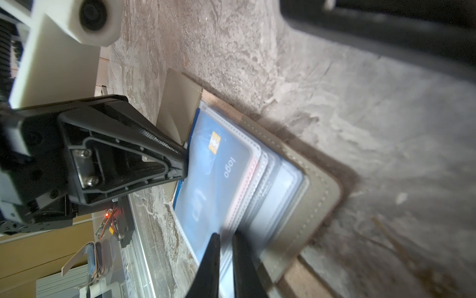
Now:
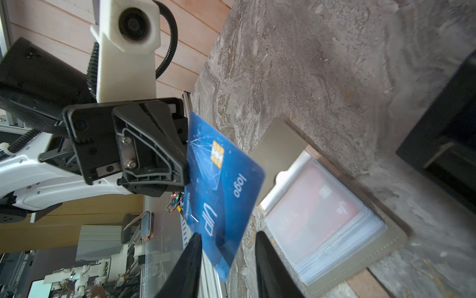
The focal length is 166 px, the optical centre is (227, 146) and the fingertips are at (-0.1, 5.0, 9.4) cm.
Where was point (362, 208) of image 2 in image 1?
[260, 157]
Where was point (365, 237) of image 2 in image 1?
[280, 208]
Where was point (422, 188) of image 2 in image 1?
[347, 89]
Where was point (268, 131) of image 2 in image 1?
[164, 93]
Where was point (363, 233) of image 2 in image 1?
[275, 201]
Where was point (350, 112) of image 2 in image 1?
[240, 17]
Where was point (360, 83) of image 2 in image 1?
out of view
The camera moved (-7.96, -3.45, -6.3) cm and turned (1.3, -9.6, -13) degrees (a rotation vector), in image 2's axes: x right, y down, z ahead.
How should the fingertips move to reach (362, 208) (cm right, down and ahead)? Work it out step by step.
Same point in image 1: (260, 157)
Lens distortion: small
Corrected for the turn = (260, 157) rotated by (-1.3, 9.6, 13) degrees = (286, 172)
Disparity in x = 286 - 362 = -76 px
Pixels from centre = 286 - 227 = 59 px
Depth = (focal length × move right - pixels from centre × move ahead) / disparity = (166 × (-7.96) - 59 × (-6.3)) / (-76) = (-1321.36 - (-371.7)) / (-76) = -949.66 / (-76) = 12.5 cm
Right of the camera ≈ 10.2 cm
Down from the camera ≈ 4.4 cm
Offset = (right, down, depth) - fingertips = (10.2, 4.4, 12.5) - (-0.1, 5.0, 9.4) = (10.3, -0.6, 3.1) cm
Between the fingers? no
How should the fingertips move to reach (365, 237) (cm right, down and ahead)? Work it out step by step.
Same point in image 1: (280, 208)
Lens distortion: small
Corrected for the turn = (280, 208) rotated by (-1.3, 9.6, 13) degrees = (296, 231)
Disparity in x = 296 - 365 = -69 px
Pixels from centre = 296 - 227 = 69 px
Depth = (focal length × move right - pixels from centre × move ahead) / disparity = (166 × (-7.96) - 69 × (-6.3)) / (-69) = (-1321.36 - (-434.7)) / (-69) = -886.66 / (-69) = 12.9 cm
Right of the camera ≈ 10.8 cm
Down from the camera ≈ 6.6 cm
Offset = (right, down, depth) - fingertips = (10.8, 6.6, 12.9) - (-0.1, 5.0, 9.4) = (10.9, 1.6, 3.5) cm
Between the fingers? no
